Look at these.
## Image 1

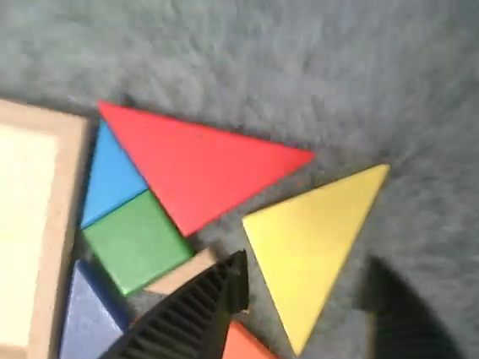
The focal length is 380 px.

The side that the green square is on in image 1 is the left.
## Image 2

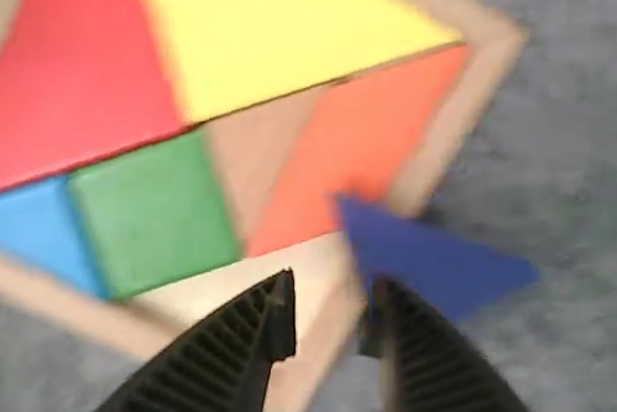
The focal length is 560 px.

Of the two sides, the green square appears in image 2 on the left.
